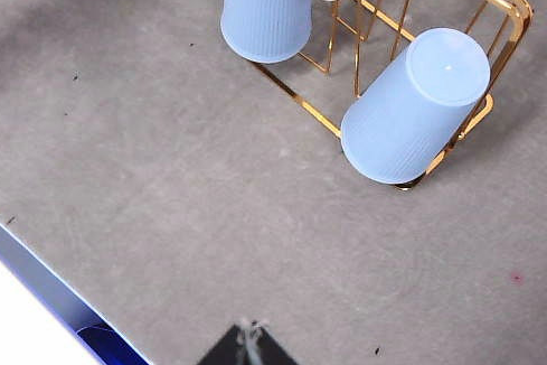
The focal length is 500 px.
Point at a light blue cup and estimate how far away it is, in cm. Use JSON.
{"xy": [413, 109], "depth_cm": 33.0}
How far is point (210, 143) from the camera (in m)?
0.480
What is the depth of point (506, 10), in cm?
31.8
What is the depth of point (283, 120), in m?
0.483
